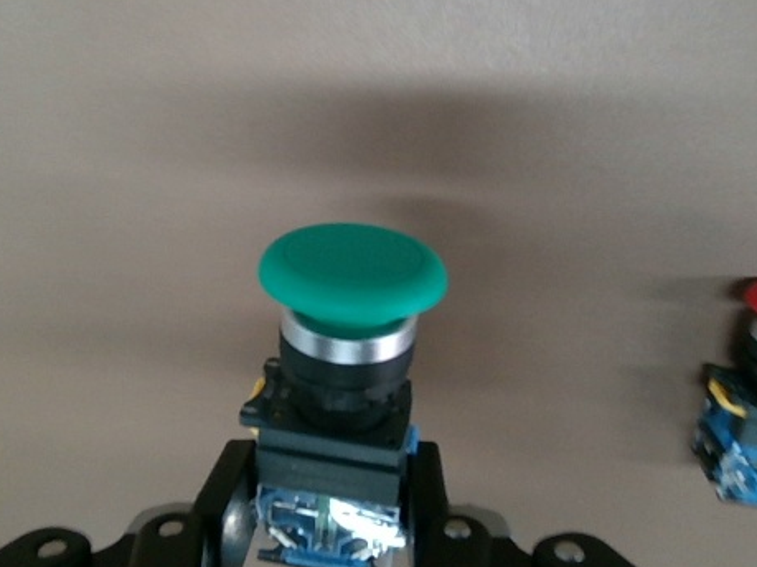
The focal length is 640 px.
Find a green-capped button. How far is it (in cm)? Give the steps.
Pixel: (363, 277)
Edge pixels: (264, 254), (440, 298)
Apparent size = sqrt((440 - 264)**2 + (298 - 254)**2) = 181 px
Physical size ~ 3.9 cm
Depth = focal length * physical size / apparent size = 640 * 3.9 / 181 = 13.8 cm
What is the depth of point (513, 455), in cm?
26.6
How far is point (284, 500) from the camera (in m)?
0.15
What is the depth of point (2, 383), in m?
0.29
